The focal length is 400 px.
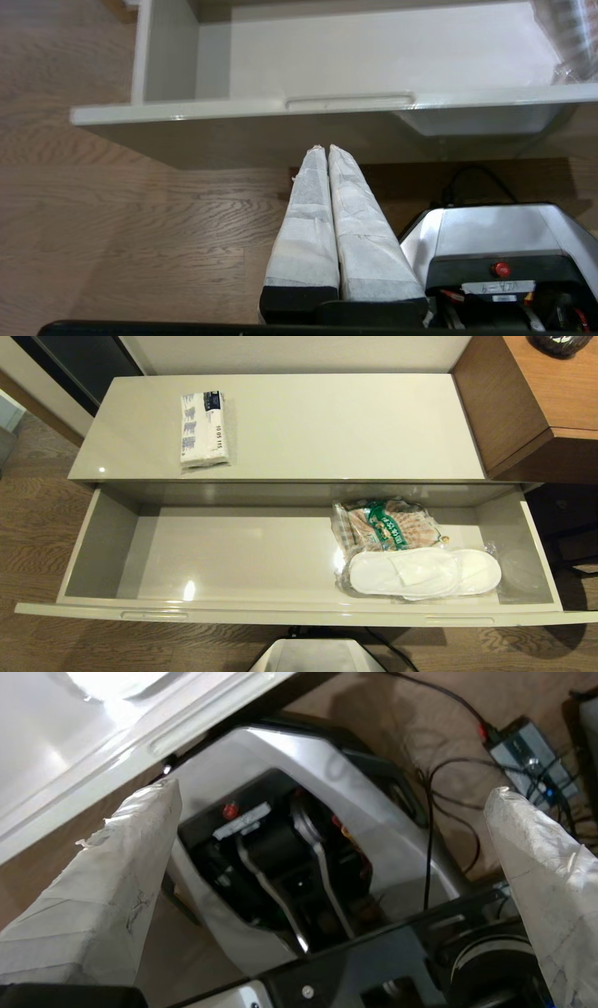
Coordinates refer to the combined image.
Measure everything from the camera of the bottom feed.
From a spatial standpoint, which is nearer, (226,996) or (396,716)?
(226,996)

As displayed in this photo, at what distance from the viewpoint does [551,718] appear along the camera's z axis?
2.600 ft

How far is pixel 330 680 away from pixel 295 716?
0.344 ft

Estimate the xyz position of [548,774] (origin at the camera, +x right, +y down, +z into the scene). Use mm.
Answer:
(517, -135, 819)

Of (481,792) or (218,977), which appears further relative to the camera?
(218,977)

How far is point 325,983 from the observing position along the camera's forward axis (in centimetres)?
42.4

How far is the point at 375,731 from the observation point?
86.4cm

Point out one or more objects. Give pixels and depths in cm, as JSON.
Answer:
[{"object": "small power box", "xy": [527, 754], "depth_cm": 81.2}]

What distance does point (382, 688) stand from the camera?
0.807 metres

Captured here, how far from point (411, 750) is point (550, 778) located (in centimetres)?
28.8

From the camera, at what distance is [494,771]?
0.873 m

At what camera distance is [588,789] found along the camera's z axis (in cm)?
83.6

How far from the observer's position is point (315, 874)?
0.849 metres

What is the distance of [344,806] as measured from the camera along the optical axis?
70.1cm

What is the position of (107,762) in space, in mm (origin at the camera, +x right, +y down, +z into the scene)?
(-163, -66, 340)

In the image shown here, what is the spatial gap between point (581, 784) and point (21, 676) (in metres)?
1.013

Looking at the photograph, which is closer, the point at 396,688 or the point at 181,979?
the point at 396,688

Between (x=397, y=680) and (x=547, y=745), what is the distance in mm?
334
